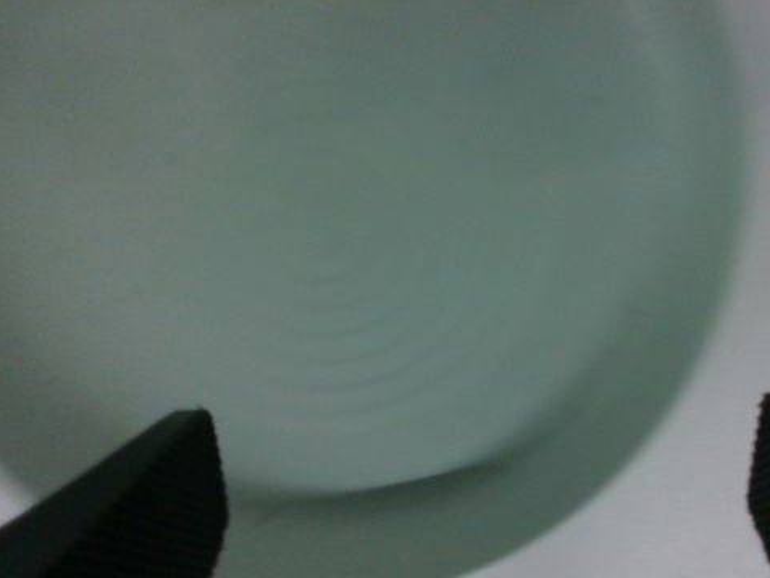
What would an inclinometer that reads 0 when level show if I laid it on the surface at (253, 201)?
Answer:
3°.
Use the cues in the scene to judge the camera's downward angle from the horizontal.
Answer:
74°.
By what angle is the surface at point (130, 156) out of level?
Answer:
0°.
